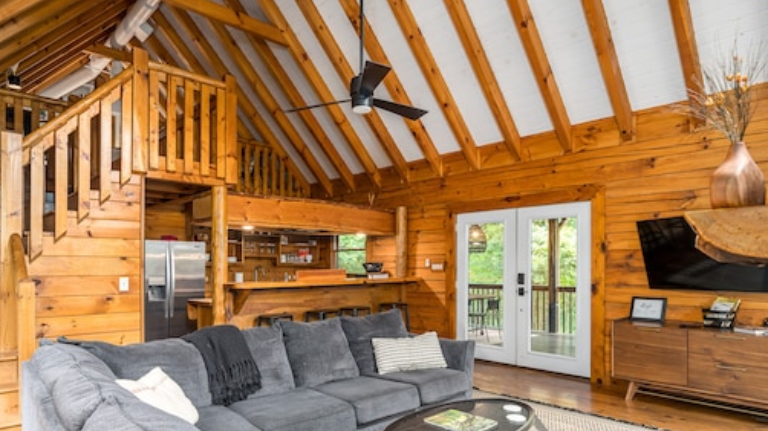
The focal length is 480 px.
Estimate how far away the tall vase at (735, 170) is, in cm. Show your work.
Edge pixels: (738, 141), (737, 207)
Physical size: about 26.4 cm
Apparent size = sqrt((738 - 737)^2 + (207 - 141)^2) = 66 px
Depth = focal length * physical size / apparent size = 480 * 26.4 / 66 = 192.0 cm
